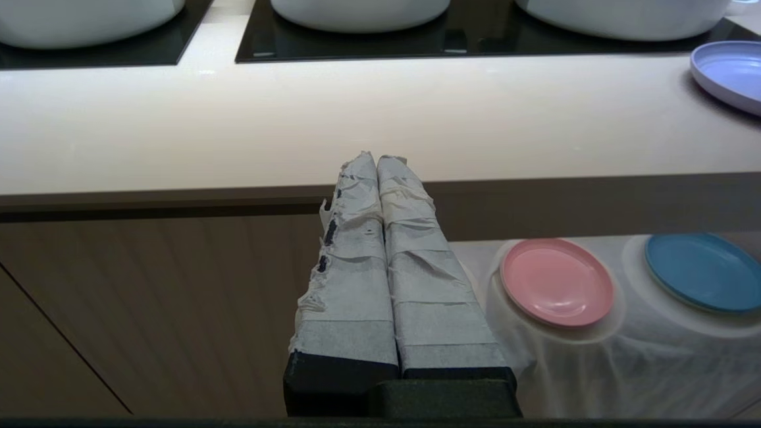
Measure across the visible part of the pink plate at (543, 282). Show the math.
Actual size ≈ 19.8 cm
Endpoints: (502, 282), (611, 282)
Apparent size = 611 - 502 = 109 px
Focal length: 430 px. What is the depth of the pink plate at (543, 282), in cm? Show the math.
Depth = focal length × actual size / apparent size = 430 × 19.8 / 109 = 78.1 cm
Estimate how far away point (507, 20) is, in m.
0.715
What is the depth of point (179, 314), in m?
0.555
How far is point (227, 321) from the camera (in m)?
0.567
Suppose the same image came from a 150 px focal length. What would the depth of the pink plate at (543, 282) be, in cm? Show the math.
Depth = focal length × actual size / apparent size = 150 × 19.8 / 109 = 27.2 cm
